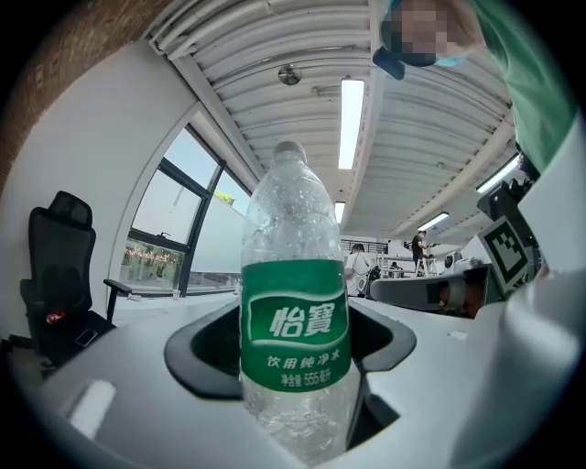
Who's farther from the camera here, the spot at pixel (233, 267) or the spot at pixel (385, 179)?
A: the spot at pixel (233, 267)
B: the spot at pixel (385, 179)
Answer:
A
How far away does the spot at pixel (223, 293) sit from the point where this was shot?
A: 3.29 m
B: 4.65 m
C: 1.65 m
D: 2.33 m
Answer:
D
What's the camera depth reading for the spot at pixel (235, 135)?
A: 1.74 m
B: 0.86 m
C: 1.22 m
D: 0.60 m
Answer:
A
